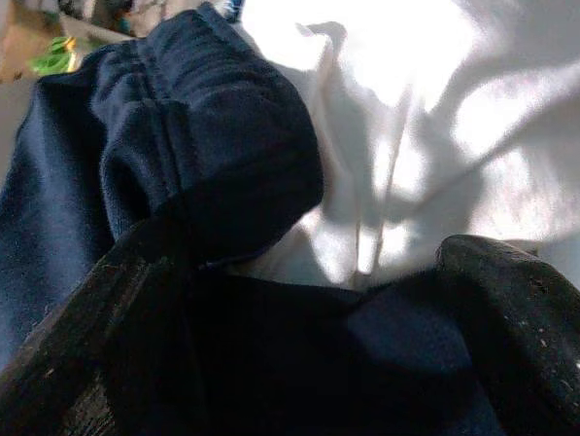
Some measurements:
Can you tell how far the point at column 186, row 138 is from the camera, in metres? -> I'd say 0.103 metres.
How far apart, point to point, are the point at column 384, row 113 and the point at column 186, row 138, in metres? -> It comes to 0.056 metres.
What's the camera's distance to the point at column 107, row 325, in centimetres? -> 6.2 centimetres or so.
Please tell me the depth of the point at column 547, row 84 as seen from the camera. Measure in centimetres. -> Depth: 9.6 centimetres.
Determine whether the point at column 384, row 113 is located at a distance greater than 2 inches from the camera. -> Yes
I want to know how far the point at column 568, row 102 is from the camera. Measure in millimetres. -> 96 millimetres.
